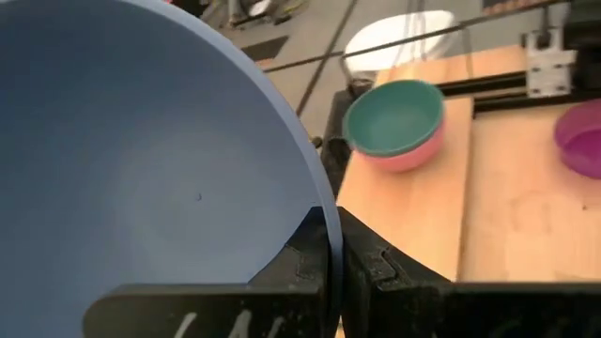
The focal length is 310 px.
From the camera's point of view, is the pink bowl at (403, 160) more than 39 inches away?
Answer:
No.
Can you tell how far the teal bowl at (394, 115) is from the camera in inches? Answer in a sentence.
Answer:
The distance from the camera to the teal bowl at (394, 115) is 19.7 inches.
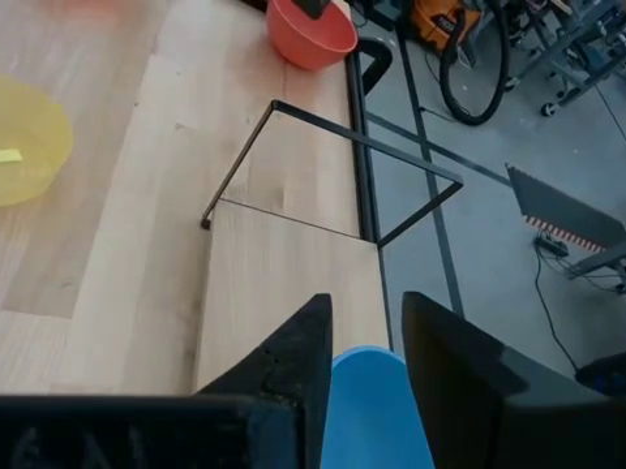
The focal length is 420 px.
From the camera's point of view, is the shelf at (284, 287) more than 8 inches away?
Answer:
Yes.
Can you tell how far the spot at pixel (157, 115) is from the camera in inches? Answer in a sentence.
Answer:
The distance from the camera to the spot at pixel (157, 115) is 19.0 inches.
